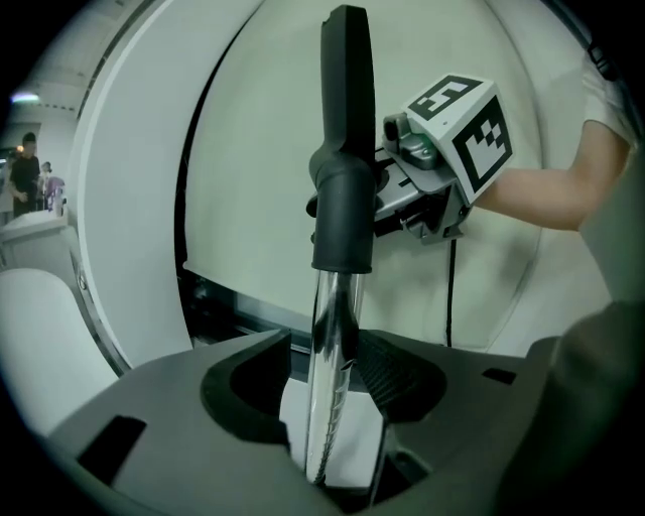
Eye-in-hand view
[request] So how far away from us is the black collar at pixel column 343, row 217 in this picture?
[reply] About 8.9 cm.
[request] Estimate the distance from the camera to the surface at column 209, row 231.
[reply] About 26.9 cm.
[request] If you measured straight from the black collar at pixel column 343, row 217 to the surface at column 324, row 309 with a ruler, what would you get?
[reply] About 6.5 cm.
